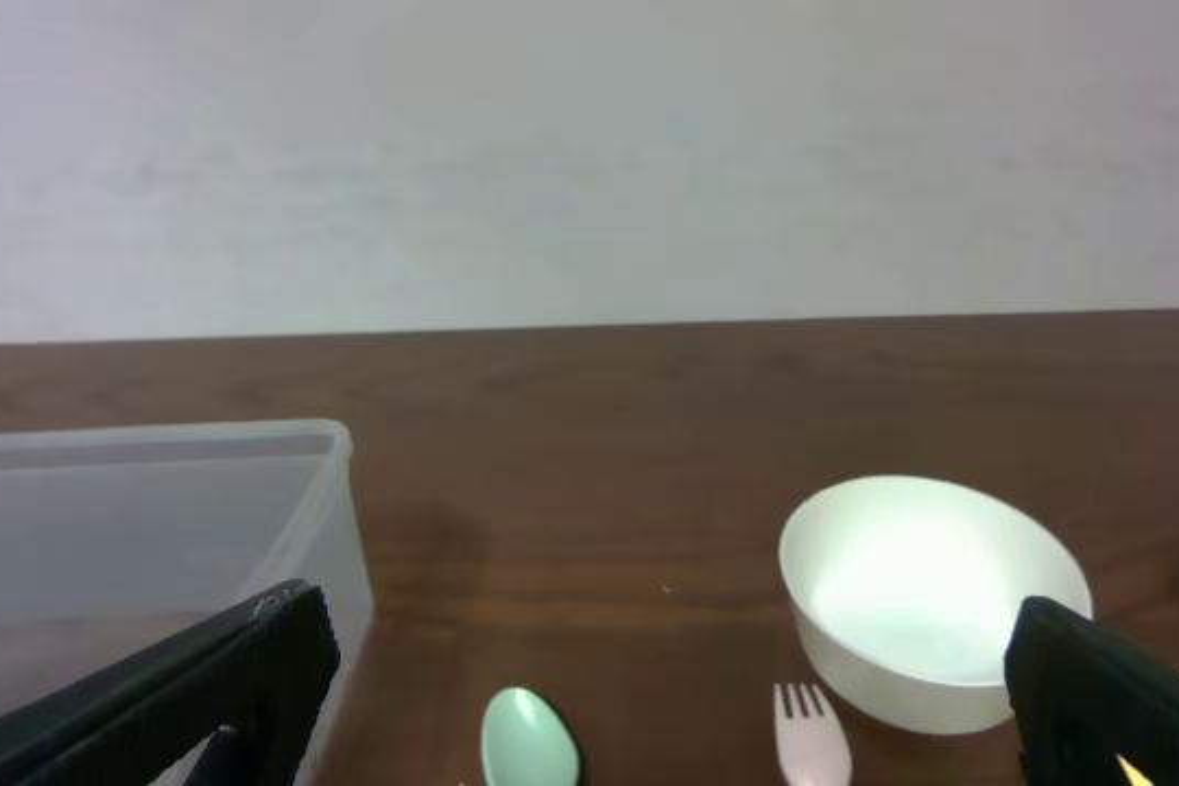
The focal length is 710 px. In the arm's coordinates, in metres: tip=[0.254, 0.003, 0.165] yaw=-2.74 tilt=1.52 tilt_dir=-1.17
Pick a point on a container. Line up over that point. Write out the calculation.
Container: at (138, 525)
Going straight down, the gripper lands: below the picture
Gap right in the picture ≈ -0.244 m
Gap up in the picture ≈ 0.182 m
Picture right, in the arm's axes = (cos(yaw), sin(yaw)) = (cos(-2.74), sin(-2.74)) = (-0.920, -0.391)
Picture up, in the arm's axes = (-sin(yaw), cos(yaw)) = (0.391, -0.920)
Move = gap right * picture right + gap up * picture up = -0.244 * (-0.920, -0.391) + 0.182 * (0.391, -0.920) = (0.296, -0.072) m
Target = tip + move = (0.254, 0.003) + (0.296, -0.072) = (0.550, -0.069) m
Length of the move = sqrt(0.296^2 + (-0.072)^2) = 0.305 m
Lined up before moving (within 0.02 m)? 0.305 >= 0.02, so no
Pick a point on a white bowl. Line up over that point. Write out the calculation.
White bowl: at (915, 557)
Going straight down, the gripper lands: below the picture
Gap right in the picture ≈ 0.107 m
Gap up in the picture ≈ 0.196 m
Picture right, in the arm's axes = (cos(yaw), sin(yaw)) = (cos(-2.74), sin(-2.74)) = (-0.920, -0.391)
Picture up, in the arm's axes = (-sin(yaw), cos(yaw)) = (0.391, -0.920)
Move = gap right * picture right + gap up * picture up = 0.107 * (-0.920, -0.391) + 0.196 * (0.391, -0.920) = (-0.022, -0.222) m
Target = tip + move = (0.254, 0.003) + (-0.022, -0.222) = (0.232, -0.219) m
Length of the move = sqrt((-0.022)^2 + (-0.222)^2) = 0.223 m
Lined up before moving (within 0.02 m)? 0.223 >= 0.02, so no
